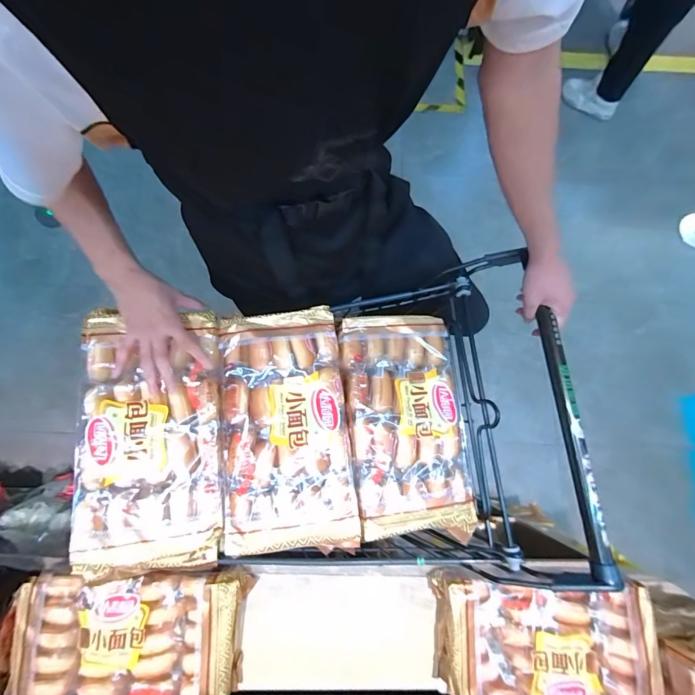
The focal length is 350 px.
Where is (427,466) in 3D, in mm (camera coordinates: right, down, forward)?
(124, 186, 554)

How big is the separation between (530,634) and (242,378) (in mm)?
618

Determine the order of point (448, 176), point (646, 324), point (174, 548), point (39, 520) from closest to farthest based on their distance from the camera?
1. point (174, 548)
2. point (39, 520)
3. point (448, 176)
4. point (646, 324)

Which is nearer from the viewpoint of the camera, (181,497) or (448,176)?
(181,497)

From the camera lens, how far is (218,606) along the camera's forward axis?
0.551 m

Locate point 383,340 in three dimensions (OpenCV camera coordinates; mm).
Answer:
(60, -13, 595)

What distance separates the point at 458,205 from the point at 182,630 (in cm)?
162.3

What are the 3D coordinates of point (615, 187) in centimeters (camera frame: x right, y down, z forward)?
(141.1, -84.8, 189.4)

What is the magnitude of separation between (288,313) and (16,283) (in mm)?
1651

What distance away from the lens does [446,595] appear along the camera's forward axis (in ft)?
1.958

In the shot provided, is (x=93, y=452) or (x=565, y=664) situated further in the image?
(x=565, y=664)

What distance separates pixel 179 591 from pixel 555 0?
2.807 ft

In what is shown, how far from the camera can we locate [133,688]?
0.532m

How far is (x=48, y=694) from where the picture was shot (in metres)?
0.523

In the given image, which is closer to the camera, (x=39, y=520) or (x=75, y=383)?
(x=39, y=520)

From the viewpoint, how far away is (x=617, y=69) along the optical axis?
5.020ft

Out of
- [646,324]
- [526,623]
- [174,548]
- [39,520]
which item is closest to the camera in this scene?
[174,548]

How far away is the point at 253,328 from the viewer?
1.805 ft

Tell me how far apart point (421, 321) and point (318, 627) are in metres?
0.653

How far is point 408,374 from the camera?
583 millimetres

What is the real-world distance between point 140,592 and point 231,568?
0.142m

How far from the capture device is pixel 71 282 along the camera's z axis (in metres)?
1.324

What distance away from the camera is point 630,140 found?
74.76 inches
